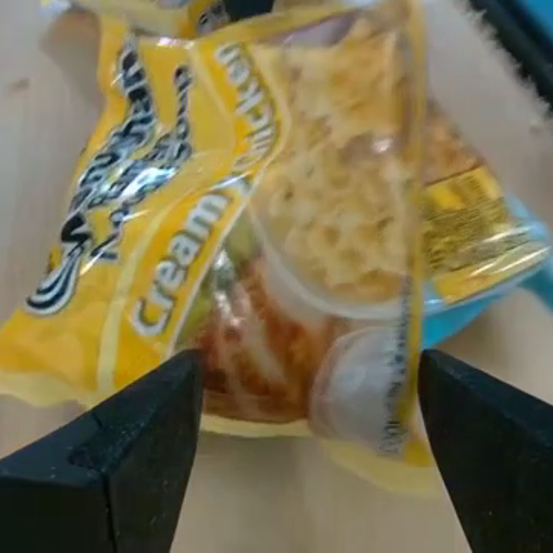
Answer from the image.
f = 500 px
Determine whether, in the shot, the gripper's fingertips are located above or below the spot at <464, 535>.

Above.

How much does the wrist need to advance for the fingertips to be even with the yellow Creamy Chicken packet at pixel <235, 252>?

About 0.8 cm.

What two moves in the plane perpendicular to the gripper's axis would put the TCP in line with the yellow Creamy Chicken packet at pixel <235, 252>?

1.6 cm to the left, 2.4 cm up.

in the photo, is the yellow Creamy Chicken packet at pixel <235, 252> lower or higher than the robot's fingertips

Higher.

